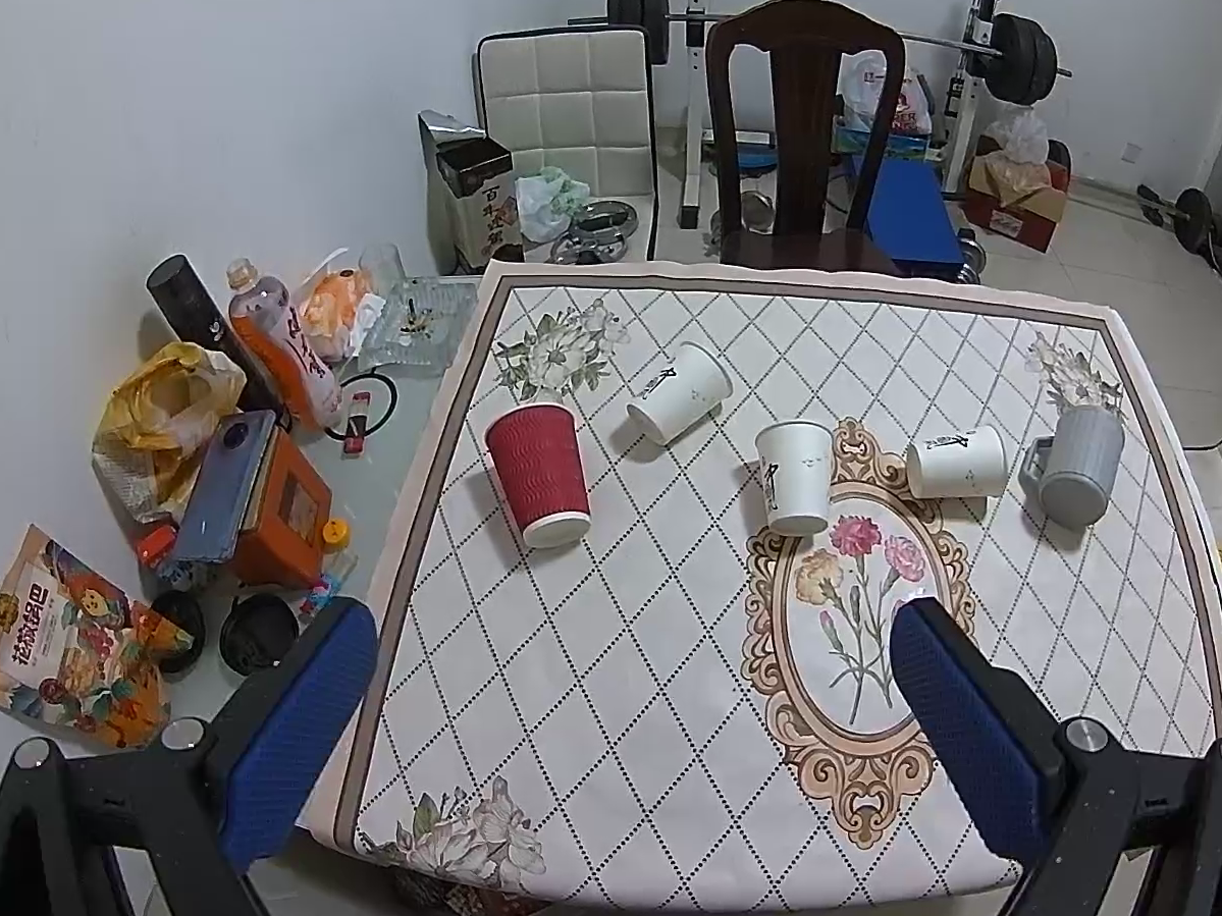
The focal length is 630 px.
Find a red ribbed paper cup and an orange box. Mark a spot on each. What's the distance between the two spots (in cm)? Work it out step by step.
Red ribbed paper cup: pixel (539, 474), depth ≈ 53.1 cm
Orange box: pixel (290, 521), depth ≈ 51.8 cm
Offset across the image ≈ 24.3 cm
Depth offset = 53.1 − 51.8 = 1.3 cm
Straight-line distance = √(offset across the image² + depth offset²) = √(24.3² + 1.3²) = 24.3 cm
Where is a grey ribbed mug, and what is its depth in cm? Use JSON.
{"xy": [1074, 464], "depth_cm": 48.9}
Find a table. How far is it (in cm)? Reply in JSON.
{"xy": [626, 747], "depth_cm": 44.7}
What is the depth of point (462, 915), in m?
0.56
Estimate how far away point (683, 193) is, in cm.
216.6
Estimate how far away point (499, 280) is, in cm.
80.4
